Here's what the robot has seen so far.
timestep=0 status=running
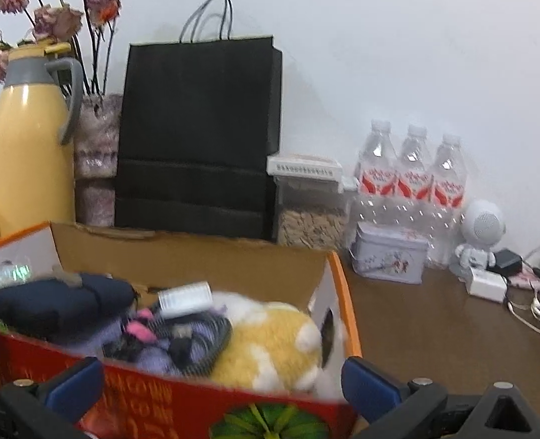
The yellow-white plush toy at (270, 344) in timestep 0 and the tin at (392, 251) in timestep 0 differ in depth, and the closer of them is the yellow-white plush toy.
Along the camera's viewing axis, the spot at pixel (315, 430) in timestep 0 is 15.1 centimetres out.
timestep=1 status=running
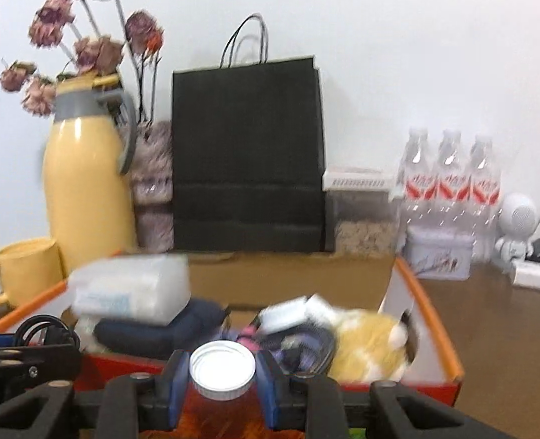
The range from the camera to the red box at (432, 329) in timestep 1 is 23.8 centimetres.
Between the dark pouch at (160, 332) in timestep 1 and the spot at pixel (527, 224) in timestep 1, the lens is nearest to the dark pouch at (160, 332) in timestep 1.
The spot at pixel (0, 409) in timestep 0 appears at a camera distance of 6.2 centimetres.
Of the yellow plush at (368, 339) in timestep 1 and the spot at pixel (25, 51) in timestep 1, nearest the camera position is the yellow plush at (368, 339) in timestep 1.
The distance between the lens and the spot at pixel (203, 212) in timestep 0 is 56.0 centimetres.
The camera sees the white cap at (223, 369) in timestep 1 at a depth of 12.9 centimetres.
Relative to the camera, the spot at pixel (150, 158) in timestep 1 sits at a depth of 61.3 centimetres.
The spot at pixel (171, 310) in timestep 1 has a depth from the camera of 26.2 centimetres.
